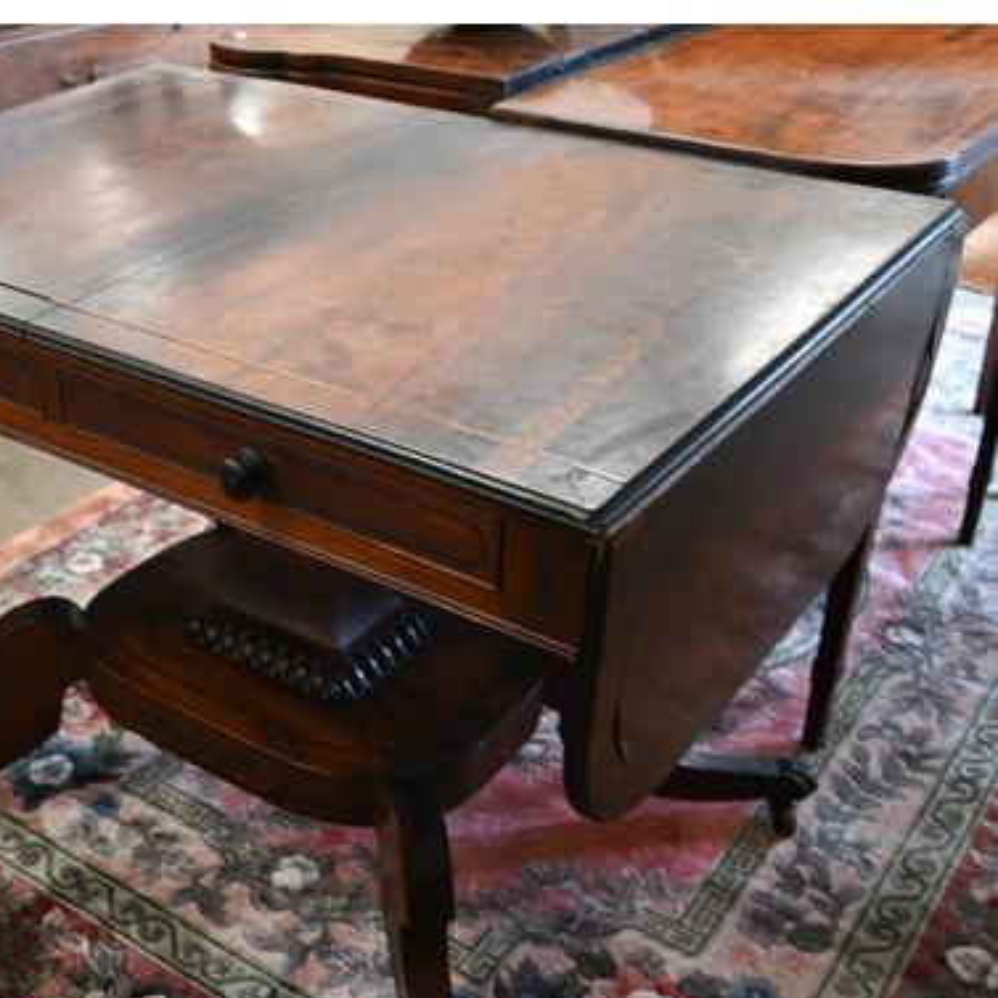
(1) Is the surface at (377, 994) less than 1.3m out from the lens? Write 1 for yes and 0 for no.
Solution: 0
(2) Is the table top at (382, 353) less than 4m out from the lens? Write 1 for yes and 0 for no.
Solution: 1
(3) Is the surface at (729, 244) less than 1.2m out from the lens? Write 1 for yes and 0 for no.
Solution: 0
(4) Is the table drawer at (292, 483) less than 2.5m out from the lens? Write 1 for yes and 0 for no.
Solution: 1
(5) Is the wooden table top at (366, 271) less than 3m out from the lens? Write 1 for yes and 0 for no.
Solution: 1
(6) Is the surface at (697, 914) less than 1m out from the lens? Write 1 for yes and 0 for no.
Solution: 0
